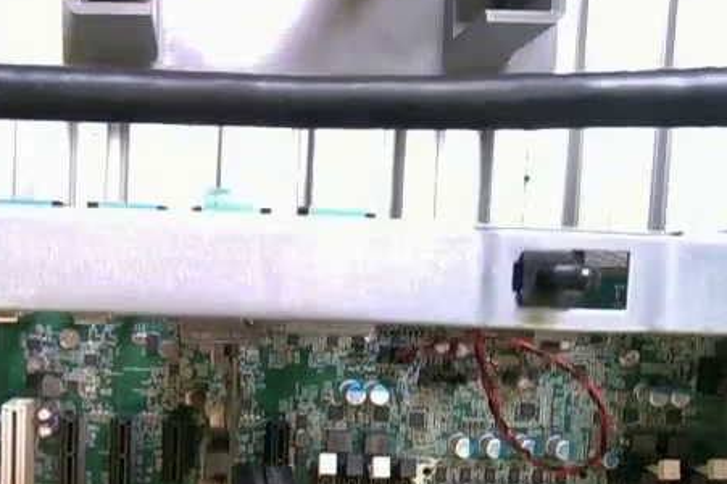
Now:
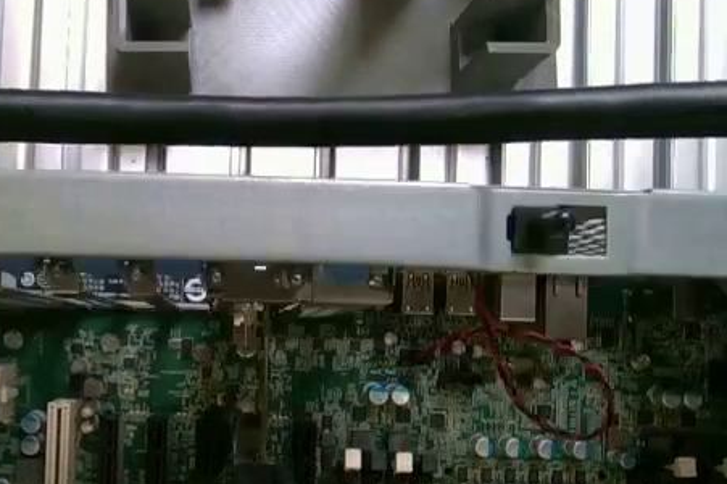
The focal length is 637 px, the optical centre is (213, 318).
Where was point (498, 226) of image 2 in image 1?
[504, 275]
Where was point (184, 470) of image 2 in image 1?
[150, 472]
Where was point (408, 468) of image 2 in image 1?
[385, 473]
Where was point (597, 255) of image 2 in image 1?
[615, 309]
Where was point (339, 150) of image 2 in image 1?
[320, 131]
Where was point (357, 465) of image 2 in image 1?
[331, 470]
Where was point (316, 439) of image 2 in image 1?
[290, 440]
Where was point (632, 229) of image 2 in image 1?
[658, 279]
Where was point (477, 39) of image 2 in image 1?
[474, 3]
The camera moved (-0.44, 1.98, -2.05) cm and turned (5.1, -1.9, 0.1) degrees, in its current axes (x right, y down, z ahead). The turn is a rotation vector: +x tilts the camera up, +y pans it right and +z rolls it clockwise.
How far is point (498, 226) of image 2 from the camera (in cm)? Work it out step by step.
In image 1: (504, 275)
Lens distortion: small
With the camera's turn undone = (504, 275) rotated by (-5.1, 1.9, -0.1) degrees = (529, 331)
Parallax in y = 331 - 226 = 105 px
Pixels from centre = 331 - 318 = 13 px
Depth = (focal length * move down - pixels from centre * move ahead) / parallax = (637 * 1.98 - 13 * (-2.05)) / 105 = (1261.26 - (-26.65)) / 105 = 1287.91 / 105 = 12.3 cm
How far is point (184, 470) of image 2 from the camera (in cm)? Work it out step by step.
In image 1: (150, 472)
Lens distortion: small
With the camera's turn undone = (150, 472) rotated by (-5.1, 1.9, -0.1) degrees = (170, 533)
Parallax in y = 533 - 470 = 63 px
Pixels from centre = 533 - 318 = 215 px
Depth = (focal length * move down - pixels from centre * move ahead) / parallax = (637 * 1.98 - 215 * (-2.05)) / 63 = (1261.26 - (-440.75)) / 63 = 1702.01 / 63 = 27.0 cm
